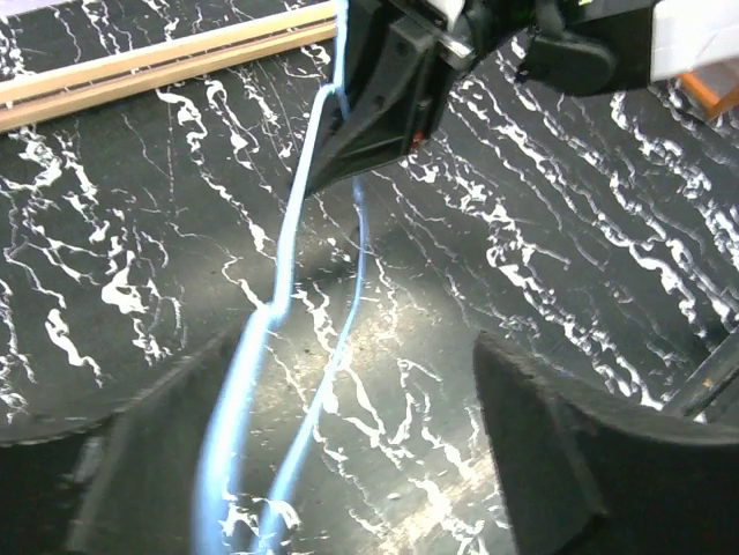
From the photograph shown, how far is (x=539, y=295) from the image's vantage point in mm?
447

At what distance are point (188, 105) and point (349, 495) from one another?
402mm

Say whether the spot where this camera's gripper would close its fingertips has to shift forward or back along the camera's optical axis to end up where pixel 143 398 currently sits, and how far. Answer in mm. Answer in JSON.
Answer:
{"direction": "back", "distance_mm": 62}

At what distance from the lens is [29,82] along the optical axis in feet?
1.282

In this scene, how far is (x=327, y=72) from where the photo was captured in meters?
0.516

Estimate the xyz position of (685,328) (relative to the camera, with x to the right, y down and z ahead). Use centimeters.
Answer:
(33.4, 5.0, 46.1)

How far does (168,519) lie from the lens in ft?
0.325

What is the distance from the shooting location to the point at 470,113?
0.528 m

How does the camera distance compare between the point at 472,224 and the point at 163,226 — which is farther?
the point at 472,224

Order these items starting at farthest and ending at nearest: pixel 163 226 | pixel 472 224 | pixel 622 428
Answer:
pixel 472 224 > pixel 163 226 > pixel 622 428

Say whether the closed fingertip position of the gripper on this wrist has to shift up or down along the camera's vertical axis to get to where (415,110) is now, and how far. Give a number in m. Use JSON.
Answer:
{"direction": "up", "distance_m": 0.124}

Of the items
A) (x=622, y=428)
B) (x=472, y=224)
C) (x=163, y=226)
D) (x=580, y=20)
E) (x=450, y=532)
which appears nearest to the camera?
(x=622, y=428)

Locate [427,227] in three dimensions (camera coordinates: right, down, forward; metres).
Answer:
(0.067, -0.053, 0.456)

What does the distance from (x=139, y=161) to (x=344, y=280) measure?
0.228m

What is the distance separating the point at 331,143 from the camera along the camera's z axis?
0.281 meters

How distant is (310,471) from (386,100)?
0.272 meters

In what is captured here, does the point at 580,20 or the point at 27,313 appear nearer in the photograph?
the point at 580,20

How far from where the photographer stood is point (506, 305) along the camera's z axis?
436 millimetres

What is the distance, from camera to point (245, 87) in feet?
1.596

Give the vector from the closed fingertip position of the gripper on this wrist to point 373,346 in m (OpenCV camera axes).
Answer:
(0.013, 0.039, 0.249)

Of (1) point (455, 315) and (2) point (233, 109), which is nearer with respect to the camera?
(1) point (455, 315)

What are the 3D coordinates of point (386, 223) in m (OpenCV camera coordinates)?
(0.025, -0.056, 0.449)

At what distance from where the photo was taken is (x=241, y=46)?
18.91 inches

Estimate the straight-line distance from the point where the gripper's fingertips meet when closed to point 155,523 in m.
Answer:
0.076

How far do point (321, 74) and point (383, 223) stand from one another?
201 mm

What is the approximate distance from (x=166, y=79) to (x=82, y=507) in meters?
0.486

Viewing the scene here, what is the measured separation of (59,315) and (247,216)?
6.89 inches
